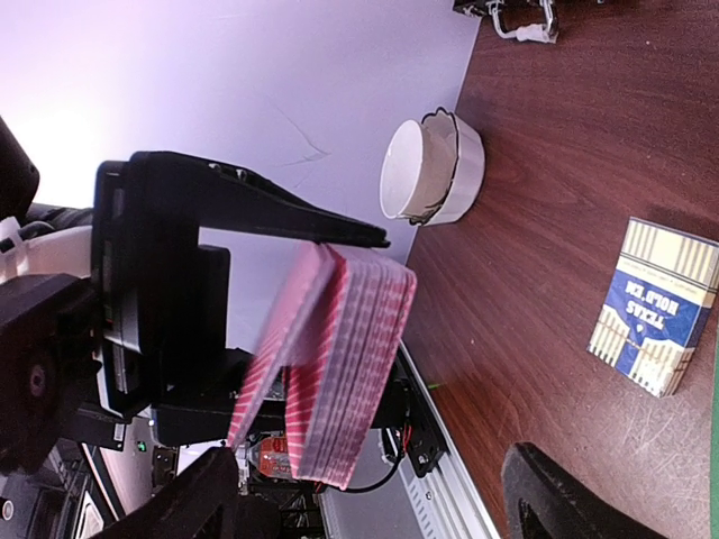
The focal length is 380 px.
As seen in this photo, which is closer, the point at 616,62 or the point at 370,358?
the point at 370,358

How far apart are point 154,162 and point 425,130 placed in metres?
0.323

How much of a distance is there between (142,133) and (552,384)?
1.850 ft

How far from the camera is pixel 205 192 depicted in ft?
0.363

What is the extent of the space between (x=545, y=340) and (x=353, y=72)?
404 mm

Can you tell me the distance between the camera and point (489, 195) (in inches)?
14.99

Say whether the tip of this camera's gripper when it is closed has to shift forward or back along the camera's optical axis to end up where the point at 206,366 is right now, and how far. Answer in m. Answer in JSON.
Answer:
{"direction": "forward", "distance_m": 0.066}

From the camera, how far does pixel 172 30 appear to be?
38.9cm

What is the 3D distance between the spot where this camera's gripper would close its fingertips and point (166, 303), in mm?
95

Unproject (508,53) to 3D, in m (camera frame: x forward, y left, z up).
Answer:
(0.357, -0.158, 0.236)

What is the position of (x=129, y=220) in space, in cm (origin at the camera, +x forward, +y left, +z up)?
(10.9, 7.8, 1.5)

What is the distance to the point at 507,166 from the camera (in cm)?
35.5

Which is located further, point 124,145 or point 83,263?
point 124,145

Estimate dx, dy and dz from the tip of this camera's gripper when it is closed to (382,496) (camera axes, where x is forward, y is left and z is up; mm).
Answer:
(408, -24, -290)

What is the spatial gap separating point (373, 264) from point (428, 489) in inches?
16.14

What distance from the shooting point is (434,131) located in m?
0.392

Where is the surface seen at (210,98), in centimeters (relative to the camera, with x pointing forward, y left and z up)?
(44.8, 20.7, 22.5)

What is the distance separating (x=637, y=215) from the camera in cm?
20.9

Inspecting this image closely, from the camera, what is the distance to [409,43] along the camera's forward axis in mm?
456

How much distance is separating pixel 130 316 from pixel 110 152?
47.2 centimetres

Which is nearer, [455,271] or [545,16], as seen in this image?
[545,16]

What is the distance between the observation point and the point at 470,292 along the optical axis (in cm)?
39.3

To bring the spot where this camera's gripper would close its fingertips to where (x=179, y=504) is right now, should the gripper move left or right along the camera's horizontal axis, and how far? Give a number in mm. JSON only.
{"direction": "left", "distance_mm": 40}

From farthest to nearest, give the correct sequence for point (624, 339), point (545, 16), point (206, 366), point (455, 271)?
point (455, 271) → point (545, 16) → point (624, 339) → point (206, 366)

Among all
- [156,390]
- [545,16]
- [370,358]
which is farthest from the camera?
[545,16]

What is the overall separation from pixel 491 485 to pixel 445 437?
95 mm

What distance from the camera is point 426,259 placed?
499 millimetres
